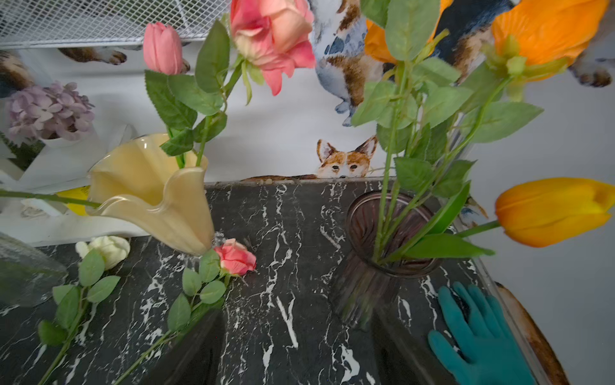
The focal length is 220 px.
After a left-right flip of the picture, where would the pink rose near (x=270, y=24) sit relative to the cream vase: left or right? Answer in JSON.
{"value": "left"}

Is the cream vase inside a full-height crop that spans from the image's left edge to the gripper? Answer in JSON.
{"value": "yes"}

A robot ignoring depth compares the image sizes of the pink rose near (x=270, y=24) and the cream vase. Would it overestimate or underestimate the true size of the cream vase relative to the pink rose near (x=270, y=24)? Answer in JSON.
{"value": "underestimate"}

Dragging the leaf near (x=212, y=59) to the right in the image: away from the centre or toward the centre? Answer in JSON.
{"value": "toward the centre"}

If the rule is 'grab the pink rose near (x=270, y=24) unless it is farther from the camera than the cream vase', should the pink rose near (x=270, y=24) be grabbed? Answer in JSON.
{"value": "yes"}

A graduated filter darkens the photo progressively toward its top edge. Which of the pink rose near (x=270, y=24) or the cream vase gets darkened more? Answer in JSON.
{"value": "the pink rose"}

